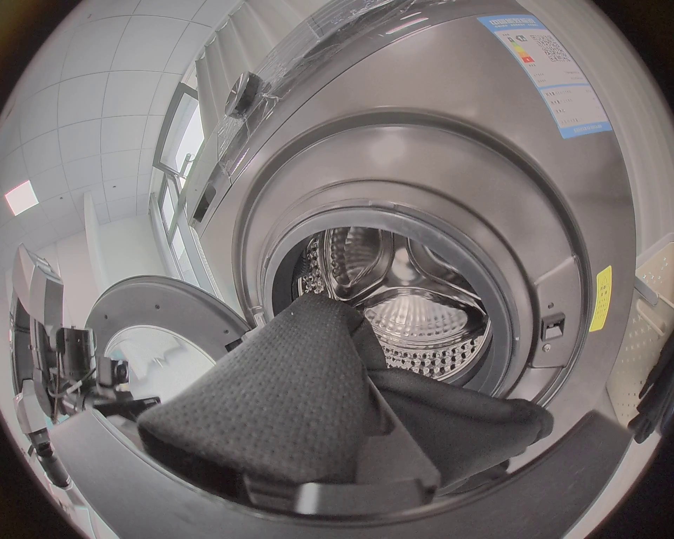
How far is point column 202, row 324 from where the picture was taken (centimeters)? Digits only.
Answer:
24.4
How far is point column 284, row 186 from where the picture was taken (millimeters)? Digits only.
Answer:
177
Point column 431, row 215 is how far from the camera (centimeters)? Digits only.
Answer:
11.8
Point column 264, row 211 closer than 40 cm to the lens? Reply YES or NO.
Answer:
YES
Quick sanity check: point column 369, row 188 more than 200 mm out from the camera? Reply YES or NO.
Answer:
NO
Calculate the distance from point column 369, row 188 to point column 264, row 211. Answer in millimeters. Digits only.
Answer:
132
